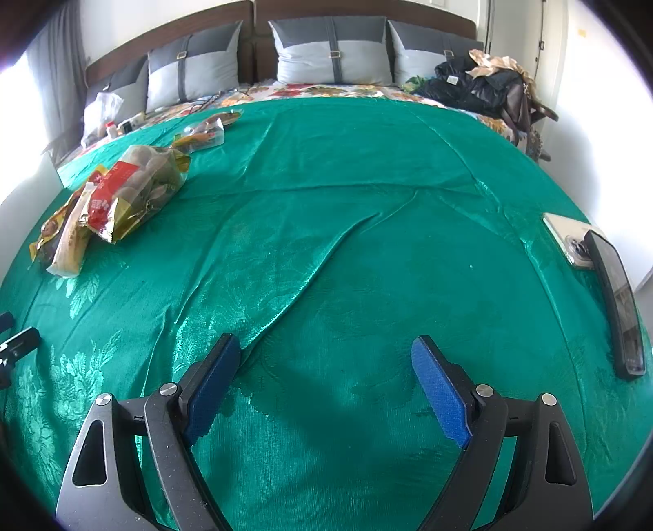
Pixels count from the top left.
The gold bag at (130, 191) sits 155 millimeters from the camera.
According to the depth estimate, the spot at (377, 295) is 137 millimeters from the camera.
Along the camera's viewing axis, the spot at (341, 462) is 84 millimeters out.
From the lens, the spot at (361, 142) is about 269 millimeters away.
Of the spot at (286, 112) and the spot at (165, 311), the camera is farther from the spot at (286, 112).
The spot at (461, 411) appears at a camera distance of 61 millimeters.
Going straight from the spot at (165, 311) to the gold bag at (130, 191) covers 111 millimeters.
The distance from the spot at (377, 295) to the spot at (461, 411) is 83 millimeters.
